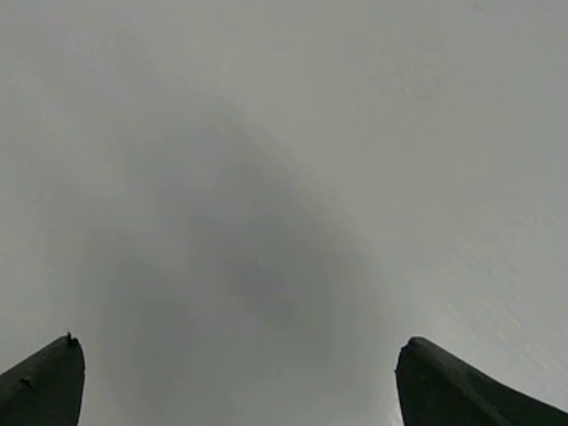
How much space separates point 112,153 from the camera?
33.4cm

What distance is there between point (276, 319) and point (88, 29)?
0.192 m

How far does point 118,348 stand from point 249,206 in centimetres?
10.0

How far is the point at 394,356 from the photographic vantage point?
0.995 feet

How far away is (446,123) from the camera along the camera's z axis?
0.323m

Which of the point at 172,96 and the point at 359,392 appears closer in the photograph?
the point at 359,392

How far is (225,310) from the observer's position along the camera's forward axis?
0.314 m

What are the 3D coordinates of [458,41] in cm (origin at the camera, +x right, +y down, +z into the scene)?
(8.9, -8.8, 33.0)

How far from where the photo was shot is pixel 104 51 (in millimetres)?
345

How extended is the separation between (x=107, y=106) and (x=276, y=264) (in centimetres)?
12.7

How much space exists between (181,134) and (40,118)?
82mm

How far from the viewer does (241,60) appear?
0.337 meters

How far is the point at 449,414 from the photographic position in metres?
0.112

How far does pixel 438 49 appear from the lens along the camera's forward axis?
1.082 ft

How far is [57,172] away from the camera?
1.097ft

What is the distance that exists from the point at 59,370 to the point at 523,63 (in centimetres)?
28.3

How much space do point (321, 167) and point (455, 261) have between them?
82 millimetres

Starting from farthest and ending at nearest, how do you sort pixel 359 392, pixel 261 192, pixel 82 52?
pixel 82 52, pixel 261 192, pixel 359 392

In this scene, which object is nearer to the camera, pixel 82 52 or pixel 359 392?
pixel 359 392

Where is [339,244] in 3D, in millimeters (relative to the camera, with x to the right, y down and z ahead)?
(27, 16, 316)

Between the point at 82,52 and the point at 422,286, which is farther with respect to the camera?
the point at 82,52

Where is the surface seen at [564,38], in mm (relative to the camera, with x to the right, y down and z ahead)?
(141, -88, 326)

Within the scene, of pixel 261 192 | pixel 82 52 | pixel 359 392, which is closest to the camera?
pixel 359 392
